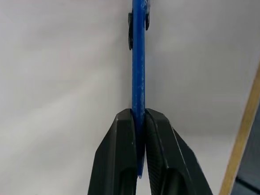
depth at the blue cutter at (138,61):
87 mm
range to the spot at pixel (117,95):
107 mm
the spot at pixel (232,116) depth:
101 mm
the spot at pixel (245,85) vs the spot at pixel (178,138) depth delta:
31 mm
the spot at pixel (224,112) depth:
102 mm
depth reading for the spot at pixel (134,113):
85 mm
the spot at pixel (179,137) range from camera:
70 mm
